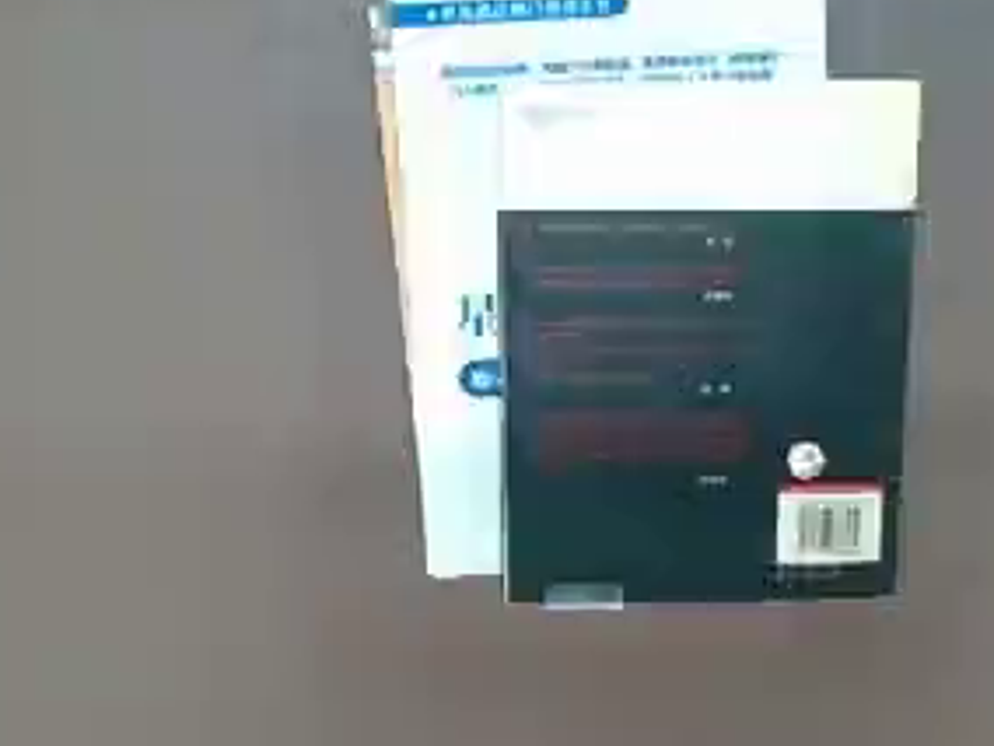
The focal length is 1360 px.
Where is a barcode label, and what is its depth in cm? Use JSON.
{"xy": [831, 527], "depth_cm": 55.0}
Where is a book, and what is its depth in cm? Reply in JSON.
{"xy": [705, 243], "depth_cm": 52.6}
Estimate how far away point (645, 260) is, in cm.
52.7
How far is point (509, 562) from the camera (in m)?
0.552
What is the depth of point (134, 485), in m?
0.606
